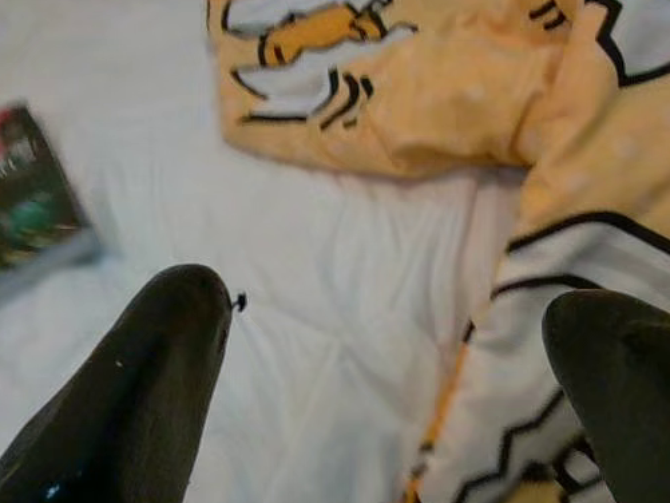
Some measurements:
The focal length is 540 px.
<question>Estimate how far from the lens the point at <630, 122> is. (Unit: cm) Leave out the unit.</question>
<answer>23.9</answer>
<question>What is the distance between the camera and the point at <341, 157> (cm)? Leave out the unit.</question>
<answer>31.7</answer>
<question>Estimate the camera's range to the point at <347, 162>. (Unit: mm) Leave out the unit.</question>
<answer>317</answer>
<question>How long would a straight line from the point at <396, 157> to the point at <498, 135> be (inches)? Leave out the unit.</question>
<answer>2.2</answer>
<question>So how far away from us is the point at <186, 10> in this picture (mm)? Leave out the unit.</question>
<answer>520</answer>
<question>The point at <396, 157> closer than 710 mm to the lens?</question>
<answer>Yes</answer>
